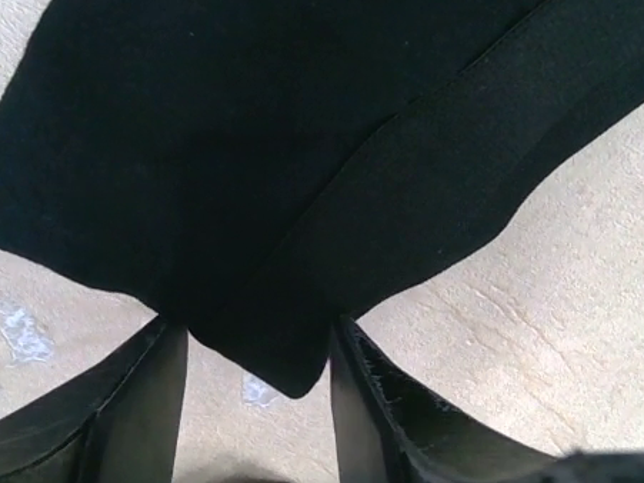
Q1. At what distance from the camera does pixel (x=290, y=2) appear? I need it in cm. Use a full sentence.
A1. From where the picture was taken, pixel (x=290, y=2) is about 11.7 cm away.

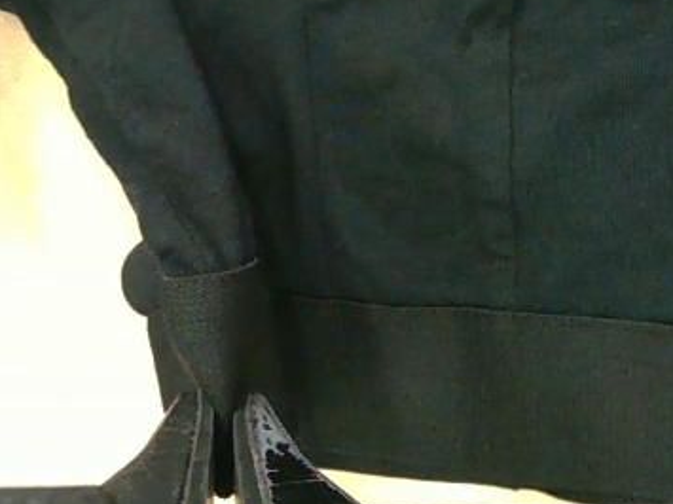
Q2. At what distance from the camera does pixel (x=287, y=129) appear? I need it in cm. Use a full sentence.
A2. From where the picture was taken, pixel (x=287, y=129) is about 19.0 cm away.

